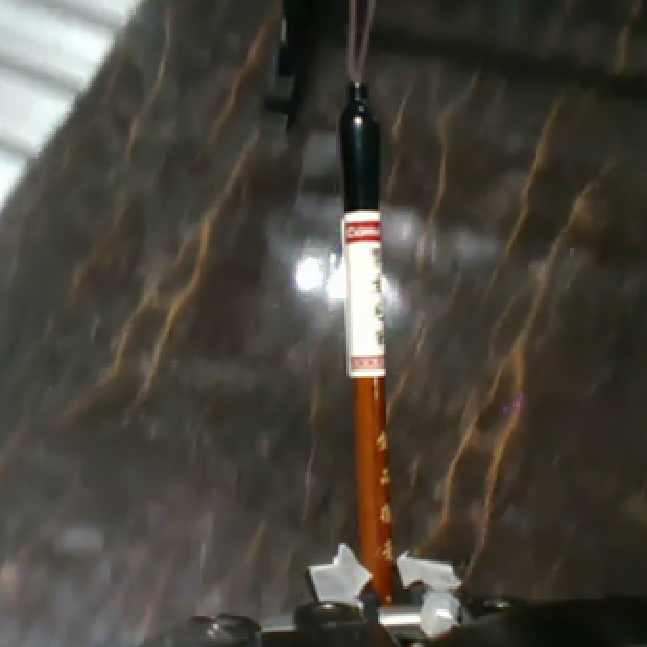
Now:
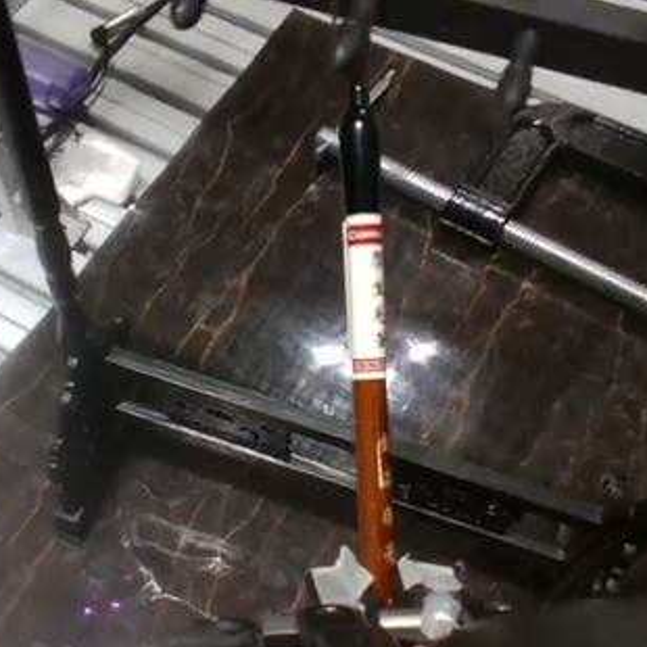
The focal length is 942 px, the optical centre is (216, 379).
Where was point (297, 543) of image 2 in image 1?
[523, 108]
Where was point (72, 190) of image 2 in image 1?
out of view
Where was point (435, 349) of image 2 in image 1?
out of view
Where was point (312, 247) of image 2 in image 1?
out of view
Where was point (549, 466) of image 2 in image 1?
out of view
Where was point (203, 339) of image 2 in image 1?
out of view
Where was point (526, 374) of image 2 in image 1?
out of view
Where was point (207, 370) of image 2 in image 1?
out of view
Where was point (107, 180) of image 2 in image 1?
out of view
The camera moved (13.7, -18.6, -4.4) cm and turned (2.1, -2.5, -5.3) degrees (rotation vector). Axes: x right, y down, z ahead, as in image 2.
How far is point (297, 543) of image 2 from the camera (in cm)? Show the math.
In image 1: (523, 108)
Lens distortion: small
With the camera's turn undone = (523, 108) rotated by (-2.1, 2.5, 5.3) degrees = (588, 172)
Shift in y = 172 - 543 = -371 px
Pixels from centre = 172 - 379 = -207 px
Depth = (focal length * move down - pixels from centre * move ahead) / shift = (942 * (-18.6) - (-207) * (-4.4)) / (-371) = (-17521.2 - 910.8) / (-371) = -18432 / (-371) = 49.7 cm
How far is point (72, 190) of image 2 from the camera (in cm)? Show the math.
In image 1: out of view, so can't triangulate
Depth ≈ 60.6 cm
